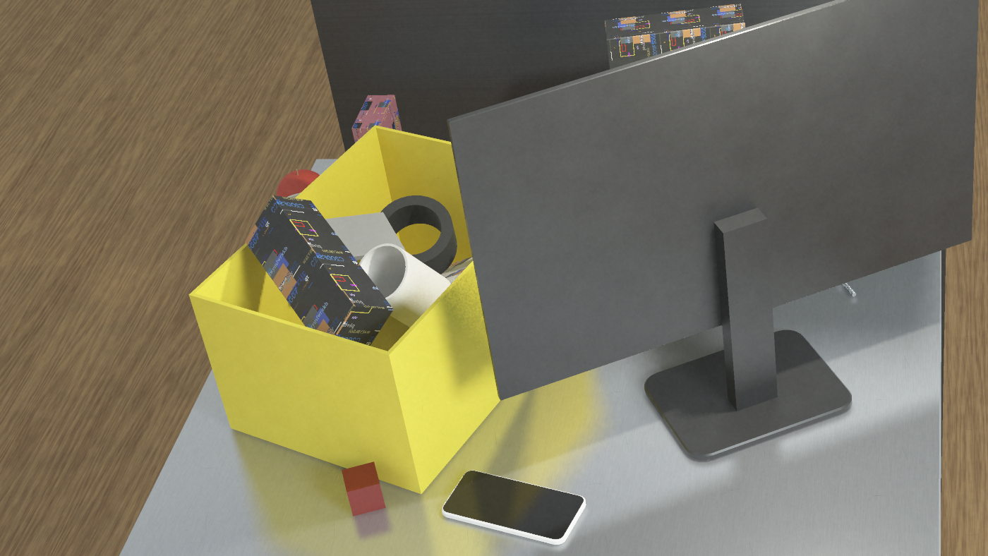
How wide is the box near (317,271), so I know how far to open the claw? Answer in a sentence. The real-world width of the box near (317,271) is close to 0.10 m.
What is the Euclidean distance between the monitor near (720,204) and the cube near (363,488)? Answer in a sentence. The actual distance between the monitor near (720,204) and the cube near (363,488) is close to 0.54 m.
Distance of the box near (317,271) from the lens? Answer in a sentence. Along the camera's viewing axis, the box near (317,271) is 2.05 m out.
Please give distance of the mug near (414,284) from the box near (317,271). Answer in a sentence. distance from the mug near (414,284) to the box near (317,271) is roughly 0.12 m
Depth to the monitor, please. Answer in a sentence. The camera is separated from the monitor by 1.96 m.
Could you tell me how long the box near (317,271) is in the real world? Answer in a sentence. At full length, the box near (317,271) measures close to 0.22 m.
